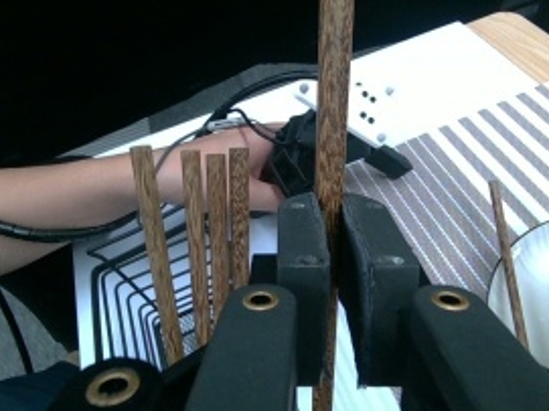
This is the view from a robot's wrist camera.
Prompt: is the camera less than 1 in away from the single wooden chopstick at (335, 92)
Response: no

Prompt: Report the depth value at the point at (371, 341). I need it in inches.
Response: 3.0

Prompt: What depth would a depth sensor at the camera report for the point at (49, 292)? I need it in inches.
Response: 19.5

Prompt: Tell me the distance from the viewpoint to the point at (31, 347). I need it in inches.
Response: 46.8

Prompt: In the actual world, the point at (31, 347) is how far from the single wooden chopstick at (335, 92)? I need it in inches.
Response: 52.8

Prompt: Range to the point at (438, 211)? I need it in inches.
Response: 15.1

Prompt: Please determine how far apart the point at (481, 88) and the point at (410, 55) are. I need it in inches.
Response: 3.8

Prompt: Quick one: depth of the point at (244, 205)? I need it in inches.
Response: 6.7

